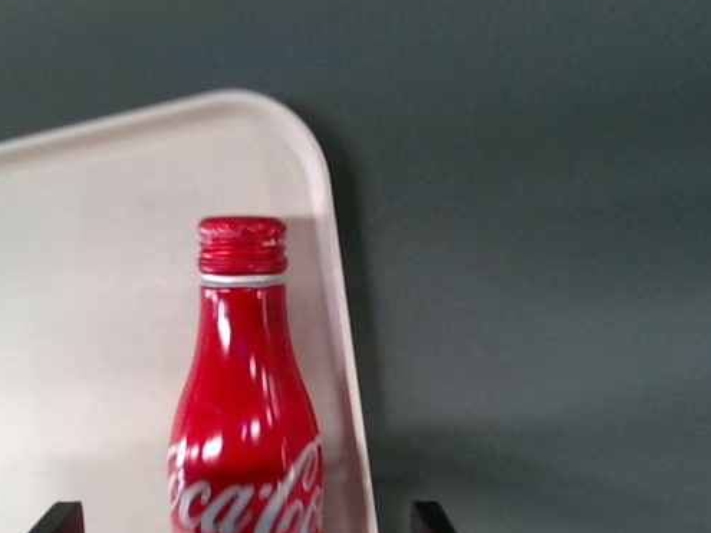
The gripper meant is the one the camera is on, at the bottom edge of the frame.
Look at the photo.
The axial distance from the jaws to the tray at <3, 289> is 9 cm.
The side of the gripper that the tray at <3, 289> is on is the left.
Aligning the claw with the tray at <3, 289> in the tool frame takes 11 cm left and 6 cm up.
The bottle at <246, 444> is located 2 cm from the end effector's fingertips.
